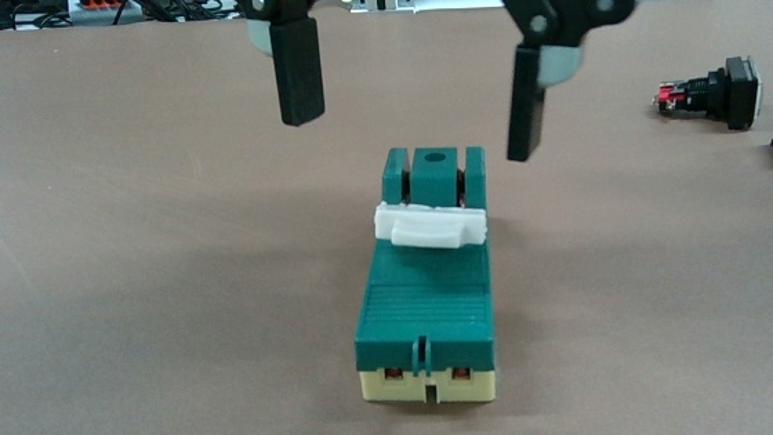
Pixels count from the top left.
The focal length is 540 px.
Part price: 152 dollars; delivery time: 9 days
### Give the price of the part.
The part's price is 152 dollars.

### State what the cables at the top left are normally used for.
They are normally used to carry electrical power or signals.

### open gripper how much for the object located at <427, 290>? Reply in plain English.
Best guess: 4.2 cm.

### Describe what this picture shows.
A green and cream plastic device with a white piece across it sits on a brownish surface below two dark gripper fingers, with a small black component at the right and some wires at the top left.

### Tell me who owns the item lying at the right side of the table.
I can't tell who owns it from the photo.

